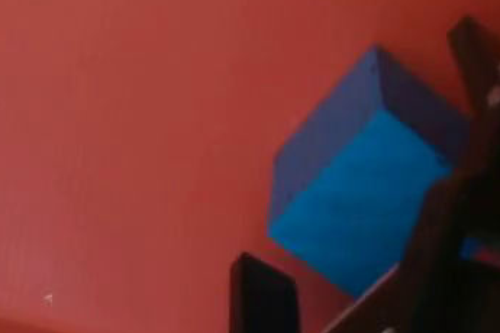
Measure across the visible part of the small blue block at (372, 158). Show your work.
True size ~ 6.3 cm
Endpoints: (301, 258), (425, 85)
Apparent size = sqrt((425 - 301)**2 + (258 - 85)**2) = 213 px
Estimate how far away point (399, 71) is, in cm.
25.4
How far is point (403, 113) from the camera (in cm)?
22.8
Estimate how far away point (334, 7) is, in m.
0.26
